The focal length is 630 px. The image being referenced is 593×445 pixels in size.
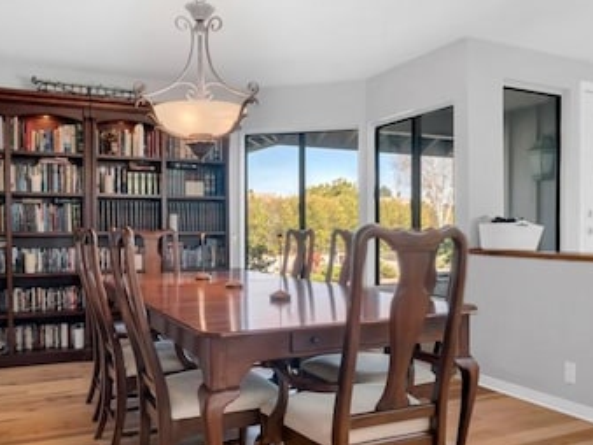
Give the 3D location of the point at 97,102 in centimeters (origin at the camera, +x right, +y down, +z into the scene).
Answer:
(-164, -99, 530)

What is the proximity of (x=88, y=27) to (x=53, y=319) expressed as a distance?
8.02 ft

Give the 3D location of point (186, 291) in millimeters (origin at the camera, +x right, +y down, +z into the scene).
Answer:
(-561, 355, 3253)

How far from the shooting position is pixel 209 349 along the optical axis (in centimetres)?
206

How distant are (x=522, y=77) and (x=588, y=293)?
1919mm

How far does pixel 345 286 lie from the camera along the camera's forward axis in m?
3.54

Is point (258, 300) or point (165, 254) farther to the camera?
point (165, 254)

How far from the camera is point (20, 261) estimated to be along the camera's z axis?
17.2ft

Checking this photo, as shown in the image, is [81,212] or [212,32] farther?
[81,212]

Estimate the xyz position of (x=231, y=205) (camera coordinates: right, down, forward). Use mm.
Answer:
(-618, -159, 6109)

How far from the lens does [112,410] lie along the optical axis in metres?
3.74

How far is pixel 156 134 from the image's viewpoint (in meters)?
5.67

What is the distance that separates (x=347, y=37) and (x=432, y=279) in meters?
3.09

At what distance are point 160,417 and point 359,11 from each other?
2817 millimetres

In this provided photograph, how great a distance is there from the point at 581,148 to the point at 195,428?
13.1 feet

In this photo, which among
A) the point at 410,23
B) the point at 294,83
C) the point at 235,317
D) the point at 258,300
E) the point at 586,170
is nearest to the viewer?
the point at 235,317

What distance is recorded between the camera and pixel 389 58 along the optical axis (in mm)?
5122

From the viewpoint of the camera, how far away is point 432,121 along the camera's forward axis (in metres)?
5.06

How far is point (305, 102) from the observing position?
6.07 m

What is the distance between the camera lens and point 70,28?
4421 millimetres

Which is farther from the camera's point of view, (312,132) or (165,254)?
(312,132)

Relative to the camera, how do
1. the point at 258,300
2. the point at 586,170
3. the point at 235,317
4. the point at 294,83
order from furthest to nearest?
the point at 294,83 → the point at 586,170 → the point at 258,300 → the point at 235,317

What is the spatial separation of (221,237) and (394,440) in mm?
4113
